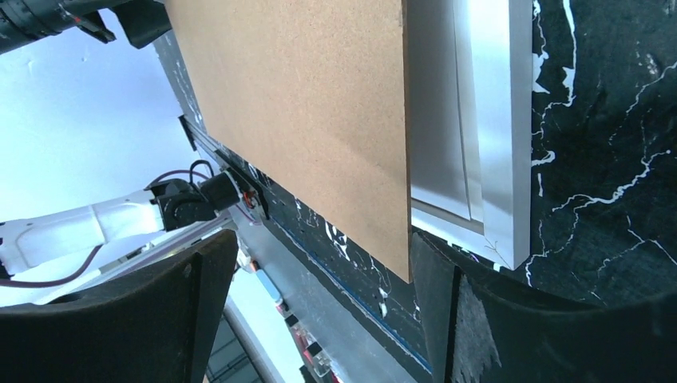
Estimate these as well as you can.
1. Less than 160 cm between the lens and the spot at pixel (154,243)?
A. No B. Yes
B.
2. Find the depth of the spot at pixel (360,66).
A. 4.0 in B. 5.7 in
B.
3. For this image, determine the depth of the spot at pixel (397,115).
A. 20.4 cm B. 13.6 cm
B.
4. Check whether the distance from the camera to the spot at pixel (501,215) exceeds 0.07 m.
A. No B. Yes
B.
